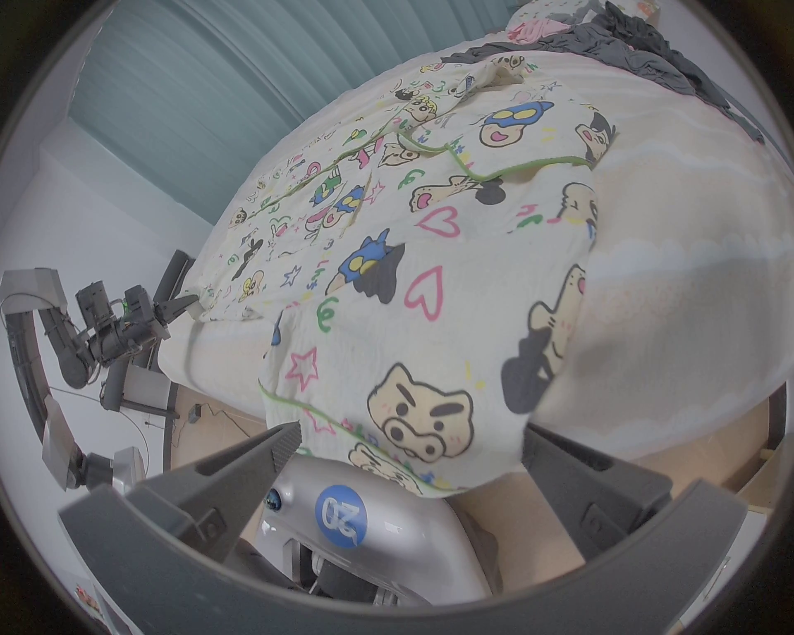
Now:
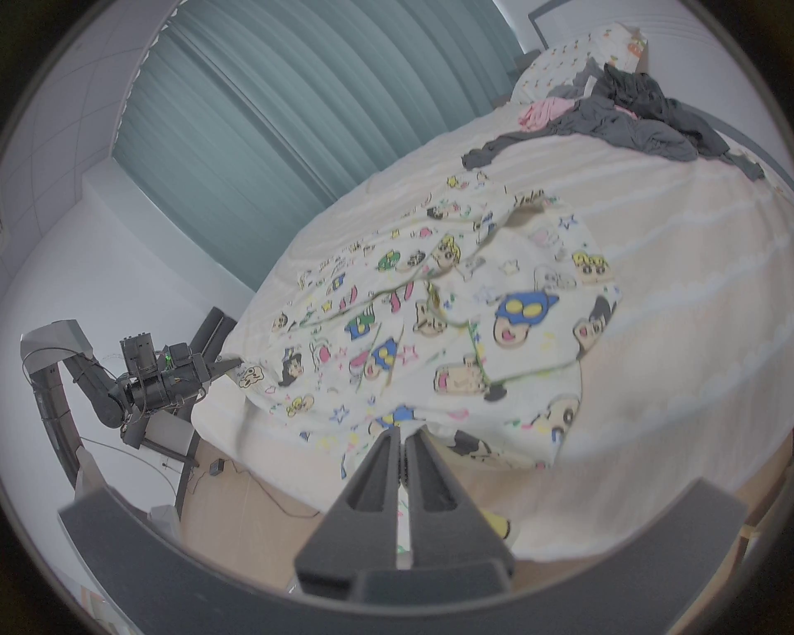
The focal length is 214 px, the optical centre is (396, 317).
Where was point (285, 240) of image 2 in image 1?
[248, 170]
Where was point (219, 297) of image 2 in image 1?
[183, 239]
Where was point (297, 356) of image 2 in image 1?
[252, 242]
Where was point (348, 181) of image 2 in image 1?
[317, 101]
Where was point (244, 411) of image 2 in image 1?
[199, 323]
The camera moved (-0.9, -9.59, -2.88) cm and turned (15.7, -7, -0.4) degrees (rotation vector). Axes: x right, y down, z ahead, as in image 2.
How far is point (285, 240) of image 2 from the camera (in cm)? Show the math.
Same point in image 1: (248, 170)
Lens distortion: too large to triangulate
Depth by eye ≈ 181.6 cm
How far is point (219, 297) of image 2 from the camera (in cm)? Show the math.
Same point in image 1: (183, 239)
Lens distortion: too large to triangulate
Depth by eye ≈ 196.9 cm
